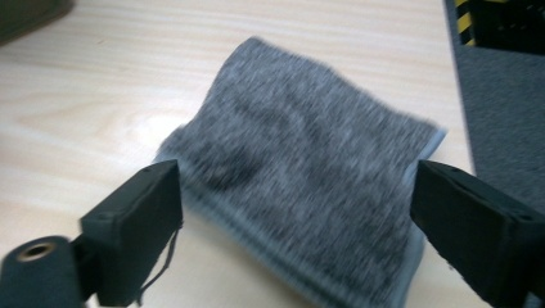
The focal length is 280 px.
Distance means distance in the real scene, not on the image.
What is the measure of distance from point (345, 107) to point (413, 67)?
0.274 feet

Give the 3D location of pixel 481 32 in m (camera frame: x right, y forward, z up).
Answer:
(0.860, 1.132, 0.501)

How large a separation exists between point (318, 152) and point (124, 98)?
14.4 cm

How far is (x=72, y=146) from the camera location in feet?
0.592

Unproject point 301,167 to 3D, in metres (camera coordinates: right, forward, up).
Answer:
(0.017, 0.154, -0.007)

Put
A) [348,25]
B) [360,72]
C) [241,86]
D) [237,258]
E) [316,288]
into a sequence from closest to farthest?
[316,288] → [237,258] → [241,86] → [360,72] → [348,25]

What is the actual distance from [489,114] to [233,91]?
1.124 meters

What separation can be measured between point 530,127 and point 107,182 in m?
1.262

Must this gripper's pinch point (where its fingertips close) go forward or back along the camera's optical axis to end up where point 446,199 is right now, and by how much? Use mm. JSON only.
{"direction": "back", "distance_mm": 34}

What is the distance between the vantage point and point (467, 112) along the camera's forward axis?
976 millimetres

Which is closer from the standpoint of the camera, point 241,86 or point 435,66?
point 241,86

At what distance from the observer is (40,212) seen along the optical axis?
0.526ft

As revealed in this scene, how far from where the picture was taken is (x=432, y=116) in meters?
0.194

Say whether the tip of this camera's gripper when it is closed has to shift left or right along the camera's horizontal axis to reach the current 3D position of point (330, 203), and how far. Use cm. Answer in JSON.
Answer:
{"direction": "right", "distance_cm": 2.2}

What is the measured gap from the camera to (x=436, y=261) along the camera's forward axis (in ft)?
0.497

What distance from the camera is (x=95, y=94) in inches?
7.92

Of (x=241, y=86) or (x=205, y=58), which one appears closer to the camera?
(x=241, y=86)

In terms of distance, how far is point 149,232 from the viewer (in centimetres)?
7.3

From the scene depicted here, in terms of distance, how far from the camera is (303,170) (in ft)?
0.505

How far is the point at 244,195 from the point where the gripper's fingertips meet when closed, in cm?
4.2

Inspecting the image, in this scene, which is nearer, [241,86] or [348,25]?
[241,86]

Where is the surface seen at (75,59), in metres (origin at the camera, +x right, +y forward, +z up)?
(-0.154, 0.218, 0.075)

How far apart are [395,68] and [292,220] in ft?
0.495

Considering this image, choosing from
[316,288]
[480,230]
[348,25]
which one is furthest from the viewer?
[348,25]

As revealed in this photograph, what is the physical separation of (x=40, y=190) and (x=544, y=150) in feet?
4.164

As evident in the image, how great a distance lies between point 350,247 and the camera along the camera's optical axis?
136 millimetres

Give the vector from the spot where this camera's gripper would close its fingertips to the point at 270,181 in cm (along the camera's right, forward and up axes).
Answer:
(-0.9, 3.7, -0.6)
